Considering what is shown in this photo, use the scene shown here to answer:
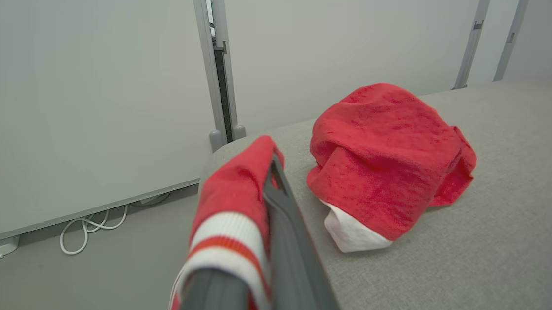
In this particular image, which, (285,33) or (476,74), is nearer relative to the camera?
(285,33)

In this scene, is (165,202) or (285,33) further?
(165,202)

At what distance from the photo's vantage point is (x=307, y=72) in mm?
790

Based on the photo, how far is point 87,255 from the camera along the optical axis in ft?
2.133

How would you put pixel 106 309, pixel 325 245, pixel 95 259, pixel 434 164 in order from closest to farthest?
1. pixel 434 164
2. pixel 325 245
3. pixel 106 309
4. pixel 95 259

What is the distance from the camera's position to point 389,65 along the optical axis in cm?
91.9

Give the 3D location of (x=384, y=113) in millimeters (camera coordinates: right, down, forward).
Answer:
(106, -41, 239)

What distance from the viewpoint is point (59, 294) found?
0.552 m

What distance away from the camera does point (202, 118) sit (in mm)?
718

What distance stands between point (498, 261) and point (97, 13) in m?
0.781

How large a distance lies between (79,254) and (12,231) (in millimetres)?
213

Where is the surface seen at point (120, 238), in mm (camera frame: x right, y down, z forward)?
(-471, 253, 700)

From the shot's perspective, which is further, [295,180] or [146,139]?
[146,139]

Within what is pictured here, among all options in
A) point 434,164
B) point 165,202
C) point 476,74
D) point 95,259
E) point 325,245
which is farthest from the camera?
point 476,74

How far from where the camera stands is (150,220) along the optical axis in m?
0.757

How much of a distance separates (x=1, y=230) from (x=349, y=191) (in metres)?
0.960

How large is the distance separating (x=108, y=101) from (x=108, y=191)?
284mm

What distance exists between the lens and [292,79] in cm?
78.1

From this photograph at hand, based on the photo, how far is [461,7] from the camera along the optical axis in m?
0.922

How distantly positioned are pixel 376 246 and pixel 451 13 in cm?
111.0

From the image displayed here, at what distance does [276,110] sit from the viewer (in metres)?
0.815

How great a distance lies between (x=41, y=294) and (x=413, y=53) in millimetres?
1408

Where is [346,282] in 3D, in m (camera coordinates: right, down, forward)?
(0.061, 0.110, 0.213)
